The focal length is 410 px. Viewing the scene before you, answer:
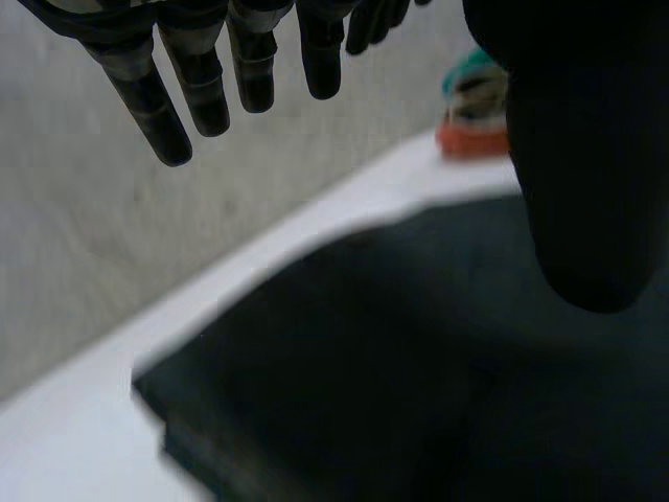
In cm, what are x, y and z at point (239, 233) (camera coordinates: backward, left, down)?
(-67.3, 15.7, -3.4)

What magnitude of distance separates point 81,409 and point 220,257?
308mm

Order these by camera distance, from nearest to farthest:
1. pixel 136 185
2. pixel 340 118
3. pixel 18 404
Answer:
1. pixel 18 404
2. pixel 136 185
3. pixel 340 118

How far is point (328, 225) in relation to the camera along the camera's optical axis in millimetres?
578

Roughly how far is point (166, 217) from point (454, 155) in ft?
1.388

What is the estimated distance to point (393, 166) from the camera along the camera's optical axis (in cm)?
72.5

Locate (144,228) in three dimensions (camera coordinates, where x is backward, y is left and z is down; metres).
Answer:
(-0.590, 0.275, -0.038)

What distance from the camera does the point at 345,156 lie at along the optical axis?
2.585ft

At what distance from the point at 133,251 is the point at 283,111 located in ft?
1.107

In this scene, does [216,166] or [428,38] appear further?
[428,38]

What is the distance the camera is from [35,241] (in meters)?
0.515

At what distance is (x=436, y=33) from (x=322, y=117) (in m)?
0.381

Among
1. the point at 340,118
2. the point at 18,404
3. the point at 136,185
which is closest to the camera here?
the point at 18,404

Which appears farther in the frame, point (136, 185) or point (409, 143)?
point (409, 143)

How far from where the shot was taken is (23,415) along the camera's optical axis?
1.467 feet

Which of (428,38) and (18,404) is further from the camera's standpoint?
(428,38)

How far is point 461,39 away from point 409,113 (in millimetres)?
261

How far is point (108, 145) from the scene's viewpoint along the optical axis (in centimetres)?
55.6

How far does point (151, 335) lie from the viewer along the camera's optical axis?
49.4 centimetres

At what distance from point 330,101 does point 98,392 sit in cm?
59.5

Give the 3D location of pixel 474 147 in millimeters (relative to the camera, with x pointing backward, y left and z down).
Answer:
(-532, -180, -139)

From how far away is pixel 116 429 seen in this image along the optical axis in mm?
327

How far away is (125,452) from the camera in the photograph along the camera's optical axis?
29.4 cm
